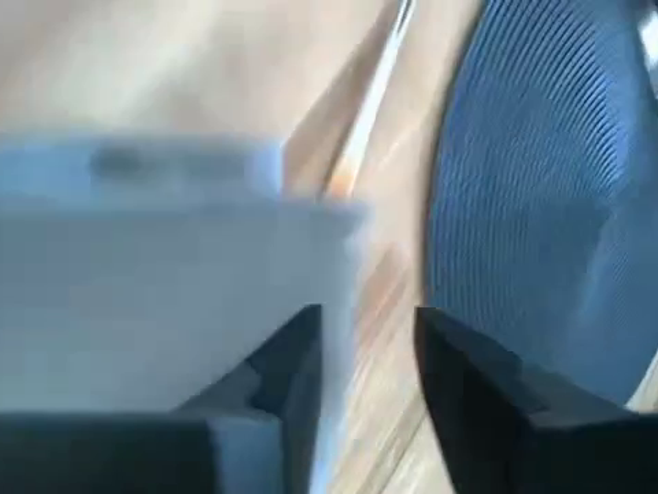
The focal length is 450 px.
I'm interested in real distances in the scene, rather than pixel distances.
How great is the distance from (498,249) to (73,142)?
0.214 m

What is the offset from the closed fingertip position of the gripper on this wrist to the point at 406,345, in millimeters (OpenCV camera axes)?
(27, 29, 113)

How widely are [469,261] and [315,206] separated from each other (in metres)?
0.105

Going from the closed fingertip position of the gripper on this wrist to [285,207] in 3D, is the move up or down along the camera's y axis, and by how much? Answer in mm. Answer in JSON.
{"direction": "up", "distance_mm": 35}

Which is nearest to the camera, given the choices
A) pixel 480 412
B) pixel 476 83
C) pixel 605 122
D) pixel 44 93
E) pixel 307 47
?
pixel 480 412

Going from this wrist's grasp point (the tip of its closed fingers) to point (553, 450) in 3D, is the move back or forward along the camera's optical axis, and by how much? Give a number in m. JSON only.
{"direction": "back", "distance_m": 0.057}

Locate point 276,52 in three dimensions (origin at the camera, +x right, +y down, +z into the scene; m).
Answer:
(-0.019, -0.069, 0.158)

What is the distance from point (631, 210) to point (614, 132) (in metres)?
0.075

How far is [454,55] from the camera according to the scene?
208 mm

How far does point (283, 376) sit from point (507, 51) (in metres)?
0.225

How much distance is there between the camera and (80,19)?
0.406 feet

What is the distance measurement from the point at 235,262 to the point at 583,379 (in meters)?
0.324

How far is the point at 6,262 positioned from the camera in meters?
0.115

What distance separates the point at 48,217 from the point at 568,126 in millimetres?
281

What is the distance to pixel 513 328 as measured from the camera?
0.908ft

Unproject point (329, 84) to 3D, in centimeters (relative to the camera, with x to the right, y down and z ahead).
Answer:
(0.0, -6.3, 17.2)

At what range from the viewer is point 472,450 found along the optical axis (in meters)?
0.074

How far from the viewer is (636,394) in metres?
0.420

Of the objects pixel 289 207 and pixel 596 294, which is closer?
pixel 289 207

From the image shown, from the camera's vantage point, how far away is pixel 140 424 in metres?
0.035

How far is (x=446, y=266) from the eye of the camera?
0.229 metres

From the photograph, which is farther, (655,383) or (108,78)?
(655,383)

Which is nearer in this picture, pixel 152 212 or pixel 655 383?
pixel 152 212

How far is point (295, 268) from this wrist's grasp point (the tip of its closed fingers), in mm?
68

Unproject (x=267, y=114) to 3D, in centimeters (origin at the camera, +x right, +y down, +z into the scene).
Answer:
(-2.2, -4.7, 16.0)

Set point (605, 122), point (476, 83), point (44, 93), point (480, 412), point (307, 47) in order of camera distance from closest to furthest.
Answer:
1. point (480, 412)
2. point (44, 93)
3. point (307, 47)
4. point (476, 83)
5. point (605, 122)

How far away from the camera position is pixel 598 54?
0.278 metres
